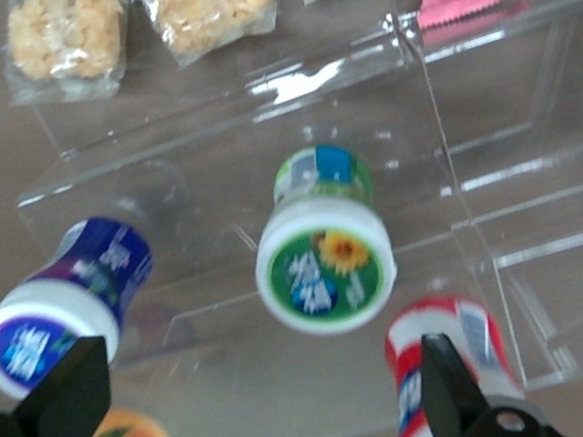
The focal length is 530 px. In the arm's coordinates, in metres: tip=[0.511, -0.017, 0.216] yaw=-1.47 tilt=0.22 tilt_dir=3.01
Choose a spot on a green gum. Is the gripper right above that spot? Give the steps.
Green gum: at (325, 264)
Going straight down, the gripper lands at: (285, 248)
Gap right in the image: about 0.015 m
Gap up in the image: about -0.007 m
Image right, in the arm's axes = (cos(yaw), sin(yaw)) = (cos(-1.47), sin(-1.47)) = (0.101, -0.995)
Image up, in the arm's axes = (-sin(yaw), cos(yaw)) = (0.995, 0.101)
Move = gap right * image right + gap up * image up = 0.015 * (0.101, -0.995) + (-0.007) * (0.995, 0.101) = (-0.005, -0.016) m
Target = tip + move = (0.511, -0.017) + (-0.005, -0.016) = (0.506, -0.033) m
Distance to move = sqrt((-0.005)^2 + (-0.016)^2) = 0.017 m
Lined up (within 0.02 m)? 0.017 < 0.02, so yes
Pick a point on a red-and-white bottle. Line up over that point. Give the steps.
Red-and-white bottle: at (409, 363)
Going straight down, the gripper lands at: (285, 248)
Gap right in the image: about 0.049 m
Gap up in the image: about -0.046 m
Image right, in the arm's axes = (cos(yaw), sin(yaw)) = (cos(-1.47), sin(-1.47)) = (0.101, -0.995)
Image up, in the arm's axes = (-sin(yaw), cos(yaw)) = (0.995, 0.101)
Move = gap right * image right + gap up * image up = 0.049 * (0.101, -0.995) + (-0.046) * (0.995, 0.101) = (-0.041, -0.053) m
Target = tip + move = (0.511, -0.017) + (-0.041, -0.053) = (0.470, -0.070) m
Distance to move = sqrt((-0.041)^2 + (-0.053)^2) = 0.067 m
Lined up before the move (within 0.02 m)? 0.067 >= 0.02, so no
